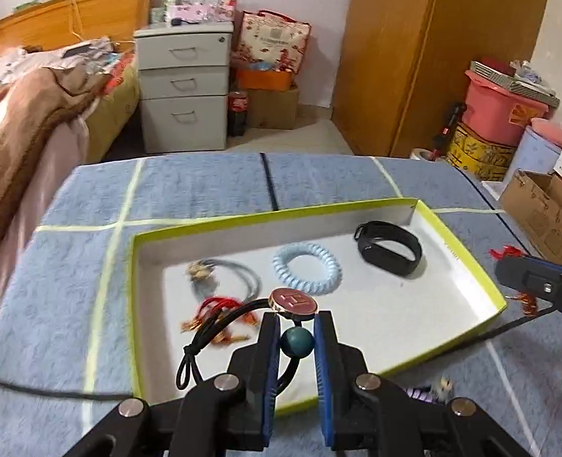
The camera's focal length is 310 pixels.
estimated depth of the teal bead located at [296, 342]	114 millimetres
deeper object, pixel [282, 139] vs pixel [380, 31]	Pixel [282, 139]
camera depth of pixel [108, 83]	971 millimetres
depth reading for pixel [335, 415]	64 millimetres
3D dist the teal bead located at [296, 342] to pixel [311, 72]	1808 millimetres
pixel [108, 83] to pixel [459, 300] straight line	1261 millimetres
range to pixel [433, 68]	891 millimetres
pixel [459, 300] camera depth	250 millimetres
